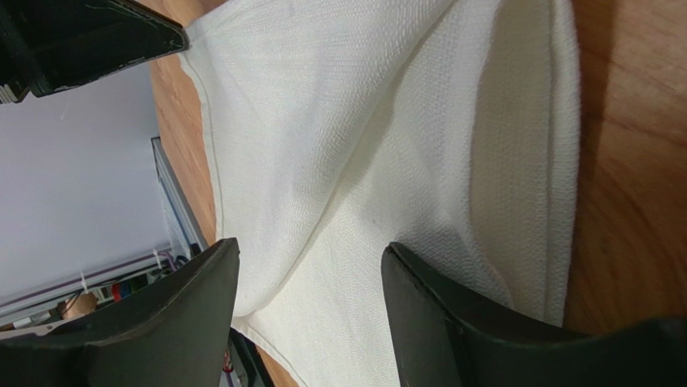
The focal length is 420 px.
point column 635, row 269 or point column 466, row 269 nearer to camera Point column 635, row 269.
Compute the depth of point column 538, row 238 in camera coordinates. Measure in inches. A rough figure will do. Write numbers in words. Four inches.
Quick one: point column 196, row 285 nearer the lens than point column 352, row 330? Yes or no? Yes.
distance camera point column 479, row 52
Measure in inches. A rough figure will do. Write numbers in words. Four inches.
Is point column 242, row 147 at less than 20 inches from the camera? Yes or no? Yes.
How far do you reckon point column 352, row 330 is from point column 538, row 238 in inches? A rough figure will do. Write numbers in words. Five inches.
